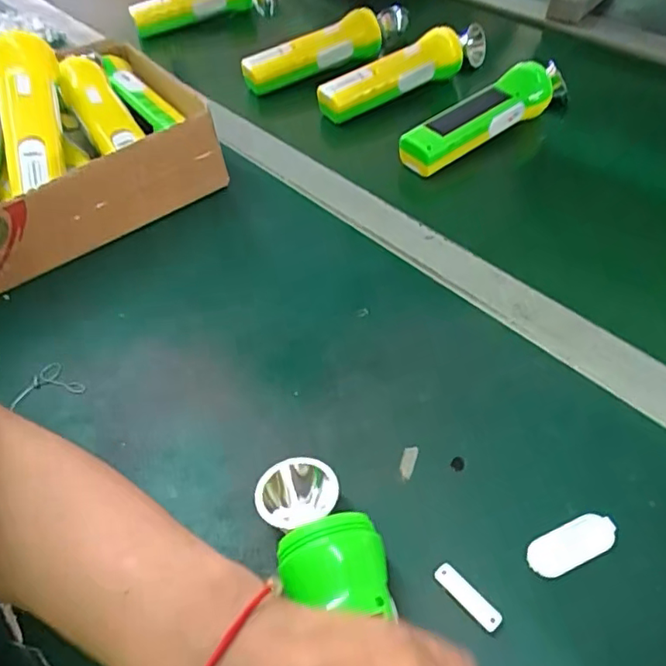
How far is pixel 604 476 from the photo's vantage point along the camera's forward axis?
1.088 feet

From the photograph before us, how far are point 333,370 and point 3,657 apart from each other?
23.7cm

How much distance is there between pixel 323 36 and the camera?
72.5cm

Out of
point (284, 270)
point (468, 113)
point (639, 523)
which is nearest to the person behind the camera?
point (639, 523)

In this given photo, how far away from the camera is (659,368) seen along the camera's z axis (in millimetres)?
368

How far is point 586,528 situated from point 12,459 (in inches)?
11.55

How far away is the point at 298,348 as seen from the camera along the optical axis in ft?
1.337

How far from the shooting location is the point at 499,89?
57.8 centimetres

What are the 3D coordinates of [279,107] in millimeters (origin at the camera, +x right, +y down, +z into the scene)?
(-68, -288, 730)

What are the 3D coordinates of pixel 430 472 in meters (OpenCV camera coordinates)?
(0.059, 0.084, 0.345)

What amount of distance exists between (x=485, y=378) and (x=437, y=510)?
100 millimetres

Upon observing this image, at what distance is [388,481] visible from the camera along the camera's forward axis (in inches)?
13.52

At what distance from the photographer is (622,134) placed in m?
0.735

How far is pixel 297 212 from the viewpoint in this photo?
19.76 inches

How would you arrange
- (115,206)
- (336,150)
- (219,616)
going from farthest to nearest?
(336,150) > (115,206) > (219,616)

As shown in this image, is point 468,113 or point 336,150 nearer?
point 468,113

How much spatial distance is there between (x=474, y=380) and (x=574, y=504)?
0.097 meters

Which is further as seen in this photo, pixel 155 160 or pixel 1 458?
pixel 155 160

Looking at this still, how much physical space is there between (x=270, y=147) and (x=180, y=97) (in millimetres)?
109

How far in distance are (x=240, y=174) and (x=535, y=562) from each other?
43.5cm

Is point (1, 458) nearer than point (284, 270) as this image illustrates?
Yes

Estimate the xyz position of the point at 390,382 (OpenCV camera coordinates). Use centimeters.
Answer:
(3.8, 3.3, 38.0)

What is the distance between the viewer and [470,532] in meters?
0.316
